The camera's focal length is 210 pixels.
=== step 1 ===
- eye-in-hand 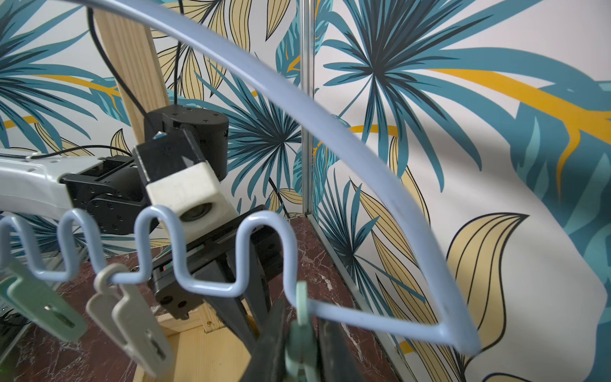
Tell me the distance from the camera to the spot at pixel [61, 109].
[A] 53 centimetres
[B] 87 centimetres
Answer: A
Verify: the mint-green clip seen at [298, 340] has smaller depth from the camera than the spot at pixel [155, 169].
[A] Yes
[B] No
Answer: A
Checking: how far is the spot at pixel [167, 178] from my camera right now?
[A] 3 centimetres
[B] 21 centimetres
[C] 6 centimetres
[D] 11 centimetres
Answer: D
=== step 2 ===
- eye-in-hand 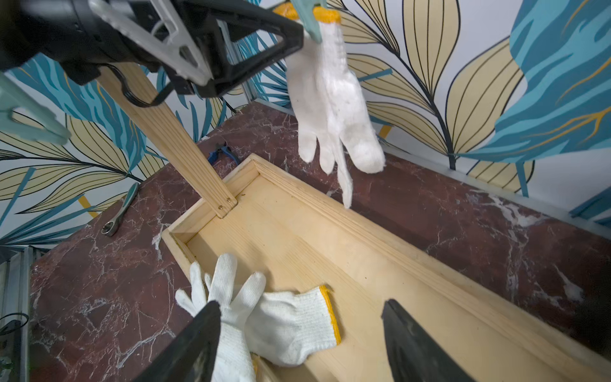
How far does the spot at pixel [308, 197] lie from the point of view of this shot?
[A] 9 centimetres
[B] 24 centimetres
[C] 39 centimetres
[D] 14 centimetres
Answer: C
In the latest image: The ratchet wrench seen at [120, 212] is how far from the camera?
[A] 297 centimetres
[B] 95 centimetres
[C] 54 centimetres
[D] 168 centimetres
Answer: C
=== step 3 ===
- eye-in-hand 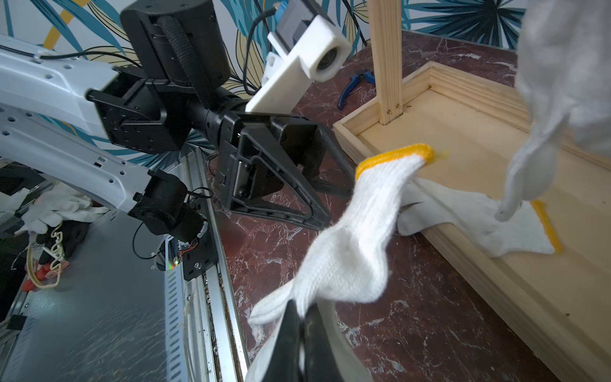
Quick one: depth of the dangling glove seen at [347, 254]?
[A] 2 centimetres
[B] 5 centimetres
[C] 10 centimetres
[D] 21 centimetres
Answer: C
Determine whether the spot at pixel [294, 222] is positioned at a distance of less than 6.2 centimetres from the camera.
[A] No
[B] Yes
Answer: A
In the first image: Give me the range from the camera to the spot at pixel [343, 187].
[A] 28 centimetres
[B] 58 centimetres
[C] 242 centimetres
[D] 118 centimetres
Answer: B
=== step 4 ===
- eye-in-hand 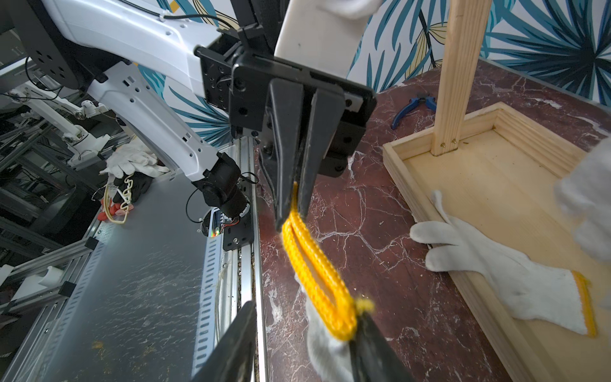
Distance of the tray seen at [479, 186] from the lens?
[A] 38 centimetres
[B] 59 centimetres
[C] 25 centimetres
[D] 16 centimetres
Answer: A
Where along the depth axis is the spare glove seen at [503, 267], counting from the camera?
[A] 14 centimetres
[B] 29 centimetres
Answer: B
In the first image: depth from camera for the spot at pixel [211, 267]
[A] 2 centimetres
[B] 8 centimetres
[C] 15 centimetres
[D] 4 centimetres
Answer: C
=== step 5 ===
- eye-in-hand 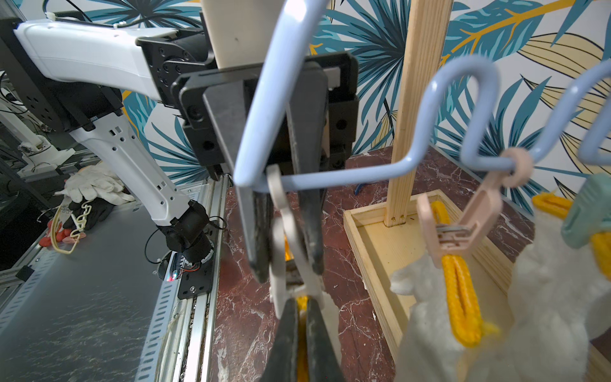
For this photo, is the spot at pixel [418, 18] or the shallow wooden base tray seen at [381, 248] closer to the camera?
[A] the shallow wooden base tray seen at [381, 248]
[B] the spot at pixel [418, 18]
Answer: B
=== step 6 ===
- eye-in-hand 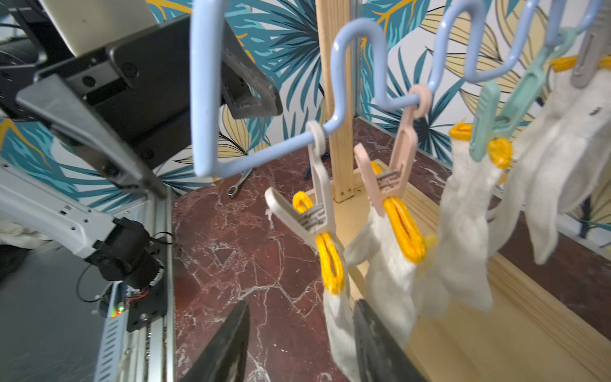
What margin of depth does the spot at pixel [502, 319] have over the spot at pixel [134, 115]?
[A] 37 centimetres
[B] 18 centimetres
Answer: B
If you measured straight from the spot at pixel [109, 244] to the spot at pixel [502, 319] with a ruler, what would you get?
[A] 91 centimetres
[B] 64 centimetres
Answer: B
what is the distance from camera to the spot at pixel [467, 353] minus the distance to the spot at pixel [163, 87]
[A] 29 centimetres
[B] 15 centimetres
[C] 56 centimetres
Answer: B
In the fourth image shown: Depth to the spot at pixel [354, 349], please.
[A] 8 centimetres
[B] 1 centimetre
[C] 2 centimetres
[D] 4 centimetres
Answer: A
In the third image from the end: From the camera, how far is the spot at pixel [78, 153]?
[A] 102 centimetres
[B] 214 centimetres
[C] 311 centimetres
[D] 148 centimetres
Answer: A
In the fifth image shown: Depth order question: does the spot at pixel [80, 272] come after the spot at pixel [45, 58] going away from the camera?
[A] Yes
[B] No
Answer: A
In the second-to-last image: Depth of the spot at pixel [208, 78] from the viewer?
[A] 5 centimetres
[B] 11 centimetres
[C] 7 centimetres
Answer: B
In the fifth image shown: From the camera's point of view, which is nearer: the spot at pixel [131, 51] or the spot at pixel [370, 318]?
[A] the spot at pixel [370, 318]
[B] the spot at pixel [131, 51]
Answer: B
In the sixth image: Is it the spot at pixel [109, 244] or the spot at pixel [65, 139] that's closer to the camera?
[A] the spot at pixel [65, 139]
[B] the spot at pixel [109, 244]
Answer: A
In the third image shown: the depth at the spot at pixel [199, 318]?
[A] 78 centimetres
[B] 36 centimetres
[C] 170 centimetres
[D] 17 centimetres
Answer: B
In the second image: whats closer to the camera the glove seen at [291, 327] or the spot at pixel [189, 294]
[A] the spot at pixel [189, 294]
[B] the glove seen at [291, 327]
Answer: B
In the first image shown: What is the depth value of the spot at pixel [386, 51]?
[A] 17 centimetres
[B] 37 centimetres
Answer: B
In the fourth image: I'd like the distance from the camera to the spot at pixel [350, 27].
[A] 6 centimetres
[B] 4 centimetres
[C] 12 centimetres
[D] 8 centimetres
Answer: C
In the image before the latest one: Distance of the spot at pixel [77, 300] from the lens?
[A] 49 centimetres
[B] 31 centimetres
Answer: A
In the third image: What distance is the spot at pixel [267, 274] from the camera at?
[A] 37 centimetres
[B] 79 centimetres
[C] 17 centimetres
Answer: A
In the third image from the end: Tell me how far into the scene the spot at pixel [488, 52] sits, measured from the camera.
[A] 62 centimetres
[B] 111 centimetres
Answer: A
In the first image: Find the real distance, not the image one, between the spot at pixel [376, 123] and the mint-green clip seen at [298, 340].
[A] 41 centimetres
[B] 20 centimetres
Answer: A
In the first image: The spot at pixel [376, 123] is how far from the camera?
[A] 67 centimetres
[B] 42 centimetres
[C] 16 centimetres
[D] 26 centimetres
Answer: B
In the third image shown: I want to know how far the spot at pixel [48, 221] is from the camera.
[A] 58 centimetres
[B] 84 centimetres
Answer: A
